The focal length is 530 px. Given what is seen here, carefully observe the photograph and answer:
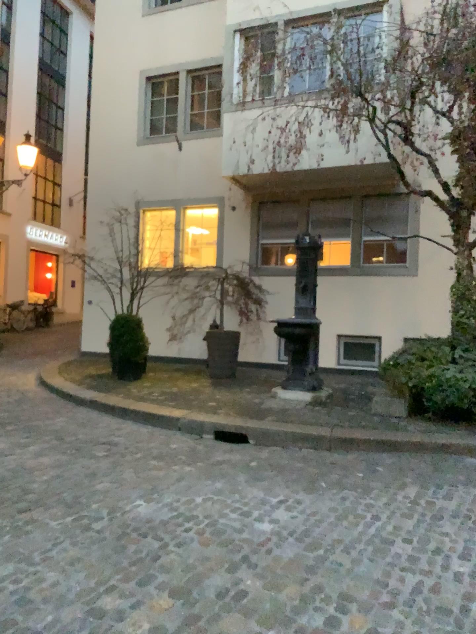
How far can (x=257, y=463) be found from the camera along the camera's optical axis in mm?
4426

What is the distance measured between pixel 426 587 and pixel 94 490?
2.16 m

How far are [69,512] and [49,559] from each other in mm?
586

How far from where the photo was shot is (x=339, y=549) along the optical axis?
2.84 metres

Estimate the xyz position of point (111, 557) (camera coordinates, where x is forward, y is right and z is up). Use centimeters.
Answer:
(268, -63, -125)

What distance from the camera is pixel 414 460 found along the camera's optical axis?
4633 millimetres

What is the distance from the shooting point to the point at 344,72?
15.1ft

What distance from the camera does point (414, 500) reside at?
3.61m

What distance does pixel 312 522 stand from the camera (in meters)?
3.18

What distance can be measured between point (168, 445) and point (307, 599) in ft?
8.67

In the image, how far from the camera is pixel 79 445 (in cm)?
464

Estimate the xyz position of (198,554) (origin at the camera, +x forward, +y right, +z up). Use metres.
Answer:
(2.74, -0.20, -1.26)

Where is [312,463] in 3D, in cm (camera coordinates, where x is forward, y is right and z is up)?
(449, 64, -130)

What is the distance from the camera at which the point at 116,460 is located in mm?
4254

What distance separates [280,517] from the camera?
3248mm
